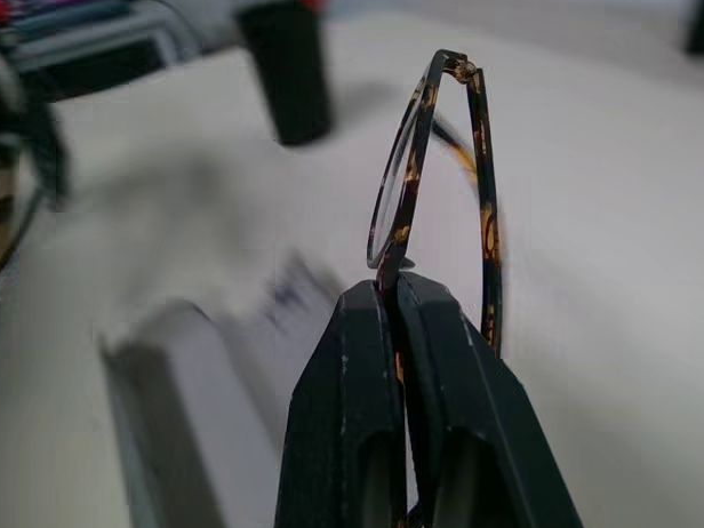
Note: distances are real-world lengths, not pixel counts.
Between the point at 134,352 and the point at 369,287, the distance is 9.0 inches.
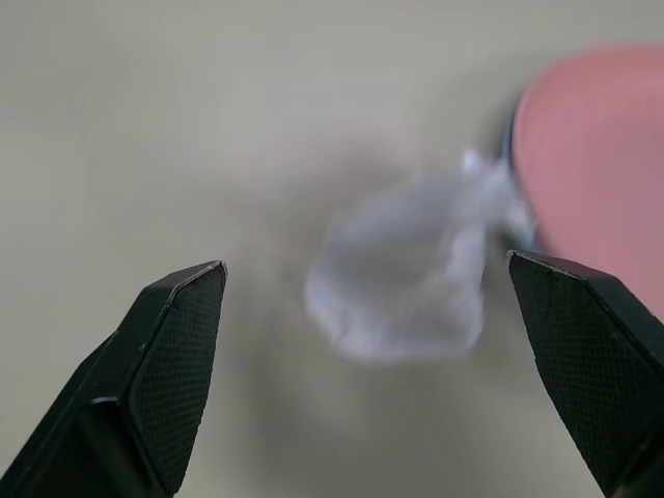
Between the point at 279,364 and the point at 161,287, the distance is 2.8 inches.
